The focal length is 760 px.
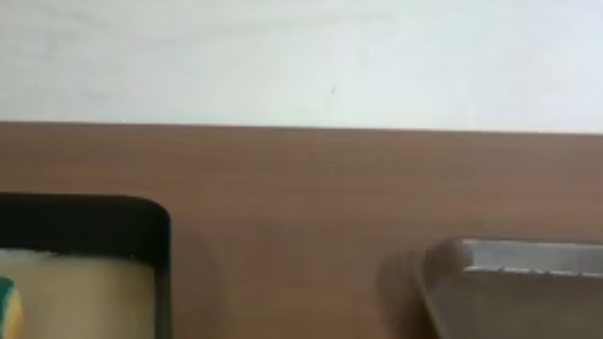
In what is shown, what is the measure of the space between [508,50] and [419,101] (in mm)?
75

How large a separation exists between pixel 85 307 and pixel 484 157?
0.356 meters

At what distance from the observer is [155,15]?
578 millimetres

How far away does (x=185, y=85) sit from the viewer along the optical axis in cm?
60.9

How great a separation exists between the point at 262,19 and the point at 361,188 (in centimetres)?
15.1

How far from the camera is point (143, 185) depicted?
0.523 meters

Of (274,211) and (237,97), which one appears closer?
(274,211)

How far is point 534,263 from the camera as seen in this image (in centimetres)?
47.5

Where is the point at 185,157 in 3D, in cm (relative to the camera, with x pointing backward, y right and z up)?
(-56.9, -8.8, 0.9)

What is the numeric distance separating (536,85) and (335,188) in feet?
0.689

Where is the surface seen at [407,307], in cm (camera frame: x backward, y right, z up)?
(-43.2, 5.5, -7.6)

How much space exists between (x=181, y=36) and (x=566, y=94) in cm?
31.3

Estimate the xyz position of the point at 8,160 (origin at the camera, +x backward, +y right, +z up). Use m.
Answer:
(-0.533, -0.215, 0.008)

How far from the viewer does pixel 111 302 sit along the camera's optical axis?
1.272ft

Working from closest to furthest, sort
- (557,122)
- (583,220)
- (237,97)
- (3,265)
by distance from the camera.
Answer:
(3,265), (583,220), (237,97), (557,122)

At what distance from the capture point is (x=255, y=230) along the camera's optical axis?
0.485 meters

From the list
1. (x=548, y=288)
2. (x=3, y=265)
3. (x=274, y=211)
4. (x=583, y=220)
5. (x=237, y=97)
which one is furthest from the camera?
(x=237, y=97)

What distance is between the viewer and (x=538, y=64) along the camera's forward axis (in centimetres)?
65.6

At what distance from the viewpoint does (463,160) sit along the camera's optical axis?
61.7 cm

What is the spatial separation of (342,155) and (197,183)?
12.4 cm

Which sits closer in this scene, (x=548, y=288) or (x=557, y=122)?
(x=548, y=288)

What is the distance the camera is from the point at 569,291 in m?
0.462
